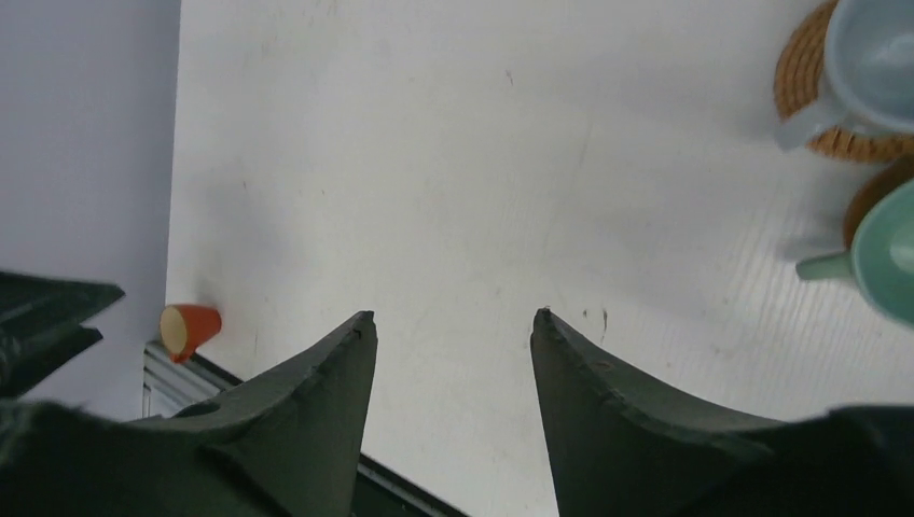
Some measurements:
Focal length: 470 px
How should the gripper move laterally to back off from the wicker coaster located at x=839, y=144: to the right or to the left?
Answer: left
Is the grey-blue cup located at x=864, y=102 within 40 cm of the gripper's fingertips, taking the shortest straight path?
Answer: yes
Is it true that advancing the gripper 10 cm would make its fingertips overshoot the wicker coaster located at x=839, y=144?
Answer: no
